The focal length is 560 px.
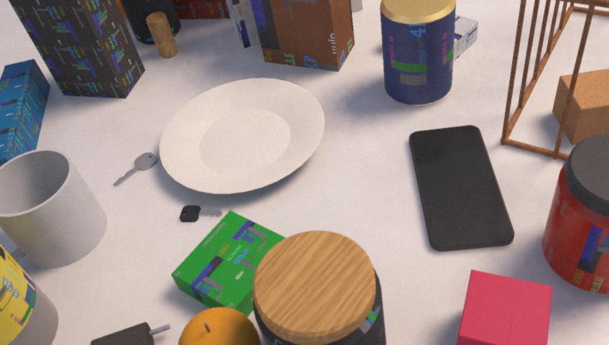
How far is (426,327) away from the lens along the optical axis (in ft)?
1.43

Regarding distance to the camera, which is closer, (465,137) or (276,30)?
(465,137)

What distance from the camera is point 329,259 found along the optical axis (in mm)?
371

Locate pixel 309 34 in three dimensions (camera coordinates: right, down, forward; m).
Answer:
(0.005, -0.160, 0.652)

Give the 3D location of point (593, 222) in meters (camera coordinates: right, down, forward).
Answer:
(0.196, 0.034, 0.382)

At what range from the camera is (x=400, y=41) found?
556 millimetres

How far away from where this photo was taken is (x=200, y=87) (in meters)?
0.70

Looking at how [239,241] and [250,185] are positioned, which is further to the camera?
[250,185]

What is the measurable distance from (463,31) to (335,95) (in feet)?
0.54

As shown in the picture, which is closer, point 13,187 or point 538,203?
point 538,203

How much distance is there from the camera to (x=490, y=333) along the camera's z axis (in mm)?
369

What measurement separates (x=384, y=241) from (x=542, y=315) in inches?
6.14

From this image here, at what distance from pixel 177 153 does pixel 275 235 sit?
0.17 m

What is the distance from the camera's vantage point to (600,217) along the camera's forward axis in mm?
380

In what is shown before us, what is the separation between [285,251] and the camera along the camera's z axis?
14.98 inches

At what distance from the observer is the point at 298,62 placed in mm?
690

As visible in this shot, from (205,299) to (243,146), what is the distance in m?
0.19
